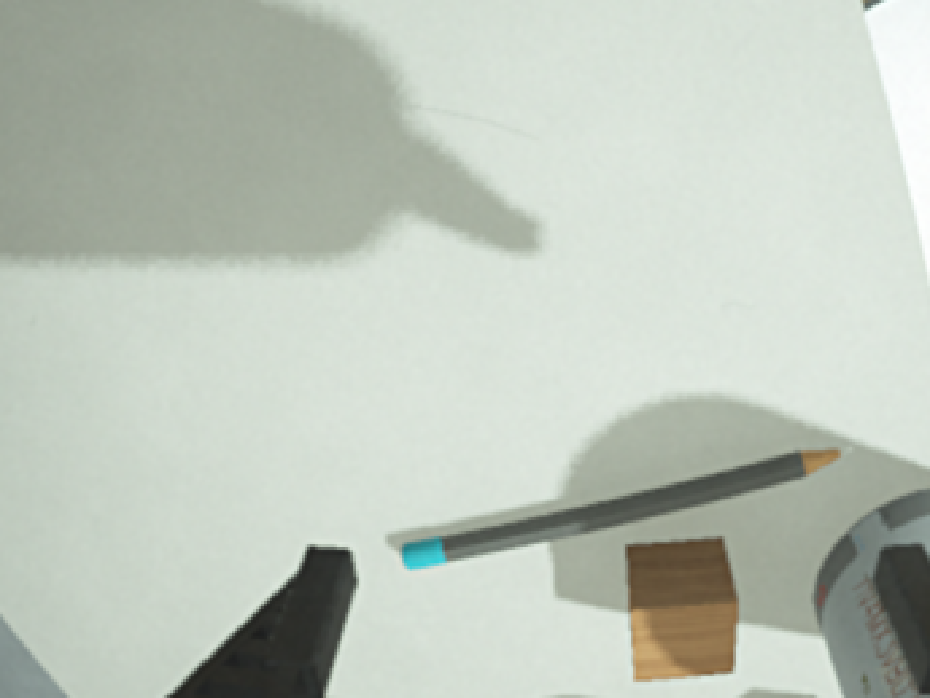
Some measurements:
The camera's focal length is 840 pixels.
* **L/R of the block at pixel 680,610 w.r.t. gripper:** right
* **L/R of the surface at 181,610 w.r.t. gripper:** left
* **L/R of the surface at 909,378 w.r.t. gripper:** right
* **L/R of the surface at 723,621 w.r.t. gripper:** right
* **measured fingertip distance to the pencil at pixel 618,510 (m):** 0.097
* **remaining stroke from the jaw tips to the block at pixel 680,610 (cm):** 6.0
